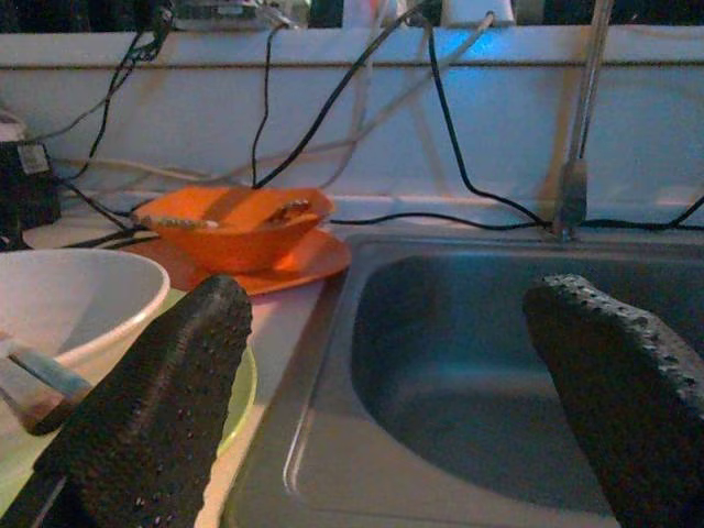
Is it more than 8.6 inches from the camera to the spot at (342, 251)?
Yes
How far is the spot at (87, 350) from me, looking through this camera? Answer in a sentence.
In camera coordinates, the spot at (87, 350) has a depth of 6 inches.
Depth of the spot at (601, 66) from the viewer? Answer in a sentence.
The distance from the camera to the spot at (601, 66) is 20 inches.
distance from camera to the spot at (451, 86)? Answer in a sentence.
The depth of the spot at (451, 86) is 20 inches.
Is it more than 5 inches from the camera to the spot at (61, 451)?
No
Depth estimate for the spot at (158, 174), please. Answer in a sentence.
Measured from the camera, the spot at (158, 174) is 23 inches away.
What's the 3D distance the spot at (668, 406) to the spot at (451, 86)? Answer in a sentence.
The direct distance between the spot at (668, 406) and the spot at (451, 86) works out to 20 inches.
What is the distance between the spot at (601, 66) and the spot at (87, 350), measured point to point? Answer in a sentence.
Measured point to point, the spot at (601, 66) and the spot at (87, 350) are 22 inches apart.
